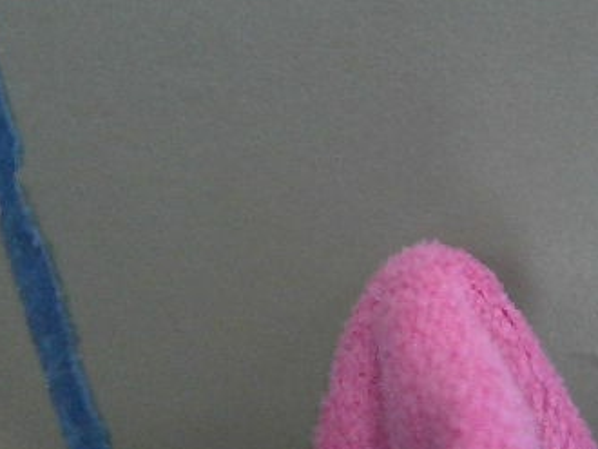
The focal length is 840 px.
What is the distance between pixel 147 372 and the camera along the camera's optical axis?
0.582 ft

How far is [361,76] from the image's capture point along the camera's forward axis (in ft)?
0.520

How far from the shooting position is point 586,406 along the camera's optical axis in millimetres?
168

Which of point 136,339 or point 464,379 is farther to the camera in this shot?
point 136,339

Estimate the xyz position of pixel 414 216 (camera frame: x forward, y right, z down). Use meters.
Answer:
(0.164, 0.023, -0.002)

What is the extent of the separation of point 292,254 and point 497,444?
6.6 centimetres

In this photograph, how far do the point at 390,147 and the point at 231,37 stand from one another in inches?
1.45

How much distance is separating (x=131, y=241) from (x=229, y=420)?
42 mm

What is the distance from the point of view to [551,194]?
159 millimetres

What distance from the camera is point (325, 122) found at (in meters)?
0.161

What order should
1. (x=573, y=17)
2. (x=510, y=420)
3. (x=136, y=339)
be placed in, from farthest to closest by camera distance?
(x=136, y=339) > (x=573, y=17) > (x=510, y=420)

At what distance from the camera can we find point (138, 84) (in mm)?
164

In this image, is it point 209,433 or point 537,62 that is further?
point 209,433

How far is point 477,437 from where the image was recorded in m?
0.116

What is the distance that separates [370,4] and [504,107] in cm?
3.2

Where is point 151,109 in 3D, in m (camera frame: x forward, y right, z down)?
(0.165, -0.028, -0.022)

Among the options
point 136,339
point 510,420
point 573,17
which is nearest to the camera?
point 510,420

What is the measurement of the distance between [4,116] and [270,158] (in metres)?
0.052

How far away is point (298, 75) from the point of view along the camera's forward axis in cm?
16.0

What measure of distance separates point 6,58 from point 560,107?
4.19 inches

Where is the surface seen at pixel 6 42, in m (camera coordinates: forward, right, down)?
(0.165, -0.055, -0.035)

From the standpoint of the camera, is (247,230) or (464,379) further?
(247,230)

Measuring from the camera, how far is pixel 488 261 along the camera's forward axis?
6.45 inches
